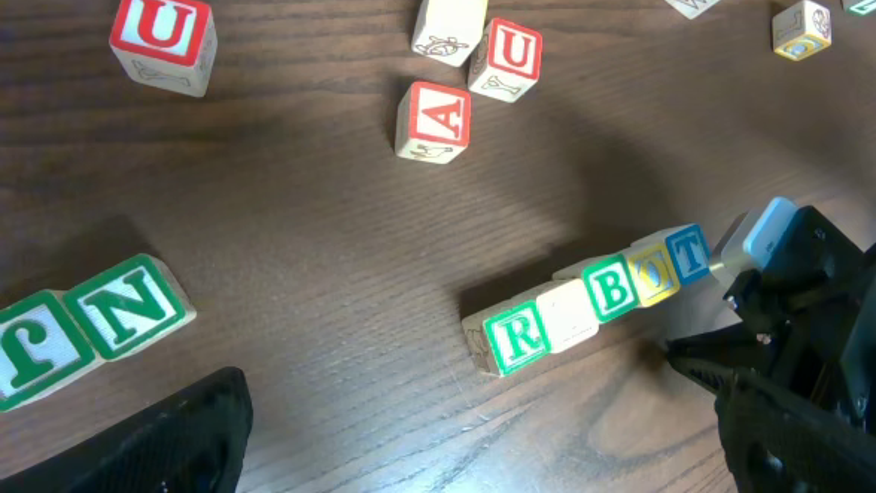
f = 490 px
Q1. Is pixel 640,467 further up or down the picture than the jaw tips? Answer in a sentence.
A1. In the picture, pixel 640,467 appears further down.

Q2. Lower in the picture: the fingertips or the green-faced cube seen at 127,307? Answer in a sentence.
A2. In the picture, the fingertips appear lower than the green-faced cube seen at 127,307.

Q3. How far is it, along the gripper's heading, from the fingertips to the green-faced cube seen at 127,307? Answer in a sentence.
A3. The forward distance from the fingertips along the gripper's axis to the green-faced cube seen at 127,307 is 0.071 m.

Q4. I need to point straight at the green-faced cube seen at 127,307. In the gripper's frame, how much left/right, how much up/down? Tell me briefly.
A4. Move 0.127 m left and 0.031 m down.

